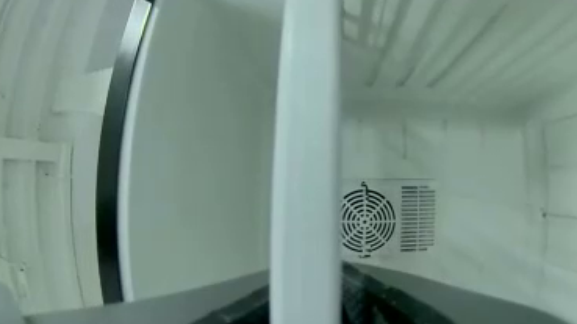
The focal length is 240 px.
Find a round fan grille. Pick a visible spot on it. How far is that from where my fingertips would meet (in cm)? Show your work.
Where the fingertips would meet: pixel (310, 260), depth ~ 10.7 cm
Round fan grille: pixel (366, 210), depth ~ 30.0 cm
Forward = object depth - fingertip depth = 30.0 - 10.7 = 19.3 cm
Right of the fingertips ~ 6.1 cm
Down from the fingertips ~ 2.7 cm
Straight-line distance = sqrt(forward**2 + right**2 + down**2) = sqrt(19.3**2 + 6.1**2 + 2.7**2) = 20.4 cm
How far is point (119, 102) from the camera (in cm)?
11.7
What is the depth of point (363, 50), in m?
0.218
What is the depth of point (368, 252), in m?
0.293
